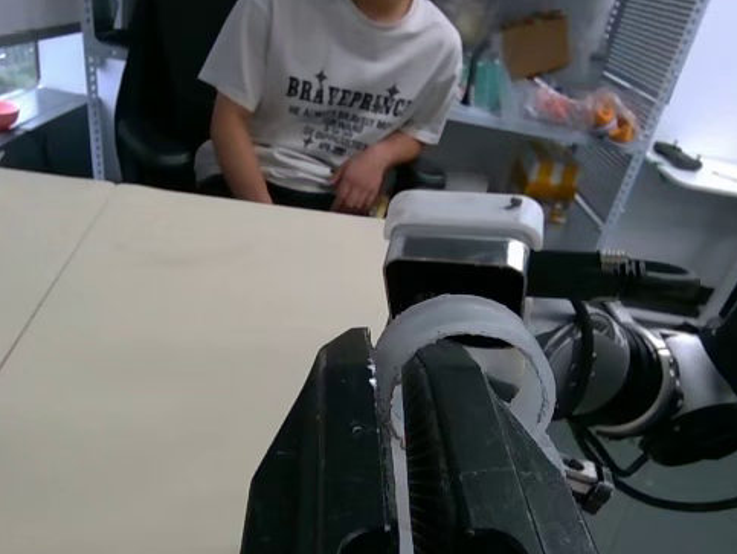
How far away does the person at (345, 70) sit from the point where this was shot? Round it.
1.10 meters.
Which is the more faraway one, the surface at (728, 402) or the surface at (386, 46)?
The surface at (386, 46).
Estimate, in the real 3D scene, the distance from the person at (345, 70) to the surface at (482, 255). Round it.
1.01 meters.
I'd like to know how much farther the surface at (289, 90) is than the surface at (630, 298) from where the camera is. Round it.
0.91 meters.
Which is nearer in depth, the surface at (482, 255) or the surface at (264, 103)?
The surface at (482, 255).
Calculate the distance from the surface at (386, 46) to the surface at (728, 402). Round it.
0.92 meters.
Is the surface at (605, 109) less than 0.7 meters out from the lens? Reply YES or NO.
NO.
